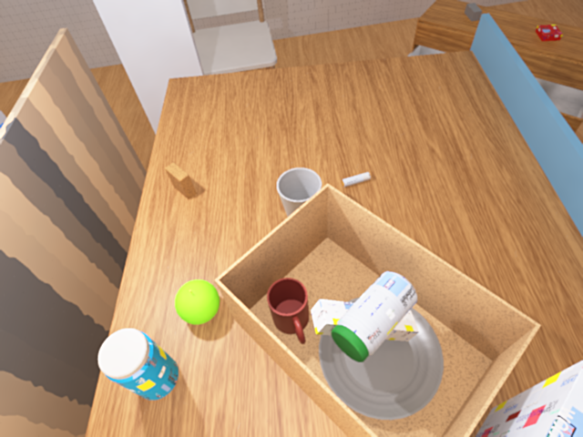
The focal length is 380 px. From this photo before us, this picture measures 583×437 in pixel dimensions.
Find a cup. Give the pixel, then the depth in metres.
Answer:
[297,188], 0.844 metres

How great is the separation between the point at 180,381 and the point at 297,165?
1.782 ft

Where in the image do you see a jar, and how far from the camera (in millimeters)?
(374,316), 546 millimeters

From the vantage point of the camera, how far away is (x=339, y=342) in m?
0.564

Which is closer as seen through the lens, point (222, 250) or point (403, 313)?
point (403, 313)

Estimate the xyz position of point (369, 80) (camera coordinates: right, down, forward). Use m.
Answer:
(0.229, -0.407, 1.132)

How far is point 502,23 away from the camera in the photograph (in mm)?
1721

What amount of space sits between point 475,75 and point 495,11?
0.961 metres

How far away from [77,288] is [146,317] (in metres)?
0.411

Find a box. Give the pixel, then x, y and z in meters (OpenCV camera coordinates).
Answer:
[180,180], at (-0.247, -0.084, 0.857)

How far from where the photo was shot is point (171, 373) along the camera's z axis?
638 mm

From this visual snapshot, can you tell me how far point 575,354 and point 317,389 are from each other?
46.0 cm

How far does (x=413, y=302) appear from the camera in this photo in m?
0.578

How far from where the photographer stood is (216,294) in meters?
0.705

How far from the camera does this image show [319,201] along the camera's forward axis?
2.272 ft

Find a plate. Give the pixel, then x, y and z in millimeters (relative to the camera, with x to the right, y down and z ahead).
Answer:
[386,373], at (160, 261, 645)

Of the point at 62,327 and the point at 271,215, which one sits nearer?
the point at 271,215

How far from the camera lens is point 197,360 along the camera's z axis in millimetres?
688

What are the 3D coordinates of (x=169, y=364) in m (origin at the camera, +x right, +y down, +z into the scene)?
(-0.201, 0.241, 0.634)

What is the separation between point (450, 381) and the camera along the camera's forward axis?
0.635m

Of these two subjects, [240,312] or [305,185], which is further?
[305,185]
